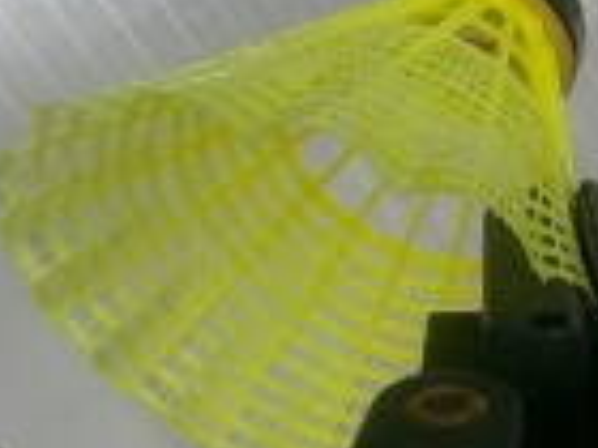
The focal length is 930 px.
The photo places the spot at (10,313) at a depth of 0.253 m.
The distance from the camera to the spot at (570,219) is 0.118 m.
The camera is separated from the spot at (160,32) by 0.252 m.
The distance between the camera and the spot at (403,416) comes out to 0.078 m.
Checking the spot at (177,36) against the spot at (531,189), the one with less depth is the spot at (531,189).
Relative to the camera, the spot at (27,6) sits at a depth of 0.257 m.
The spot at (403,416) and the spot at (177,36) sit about 0.187 m from each other.
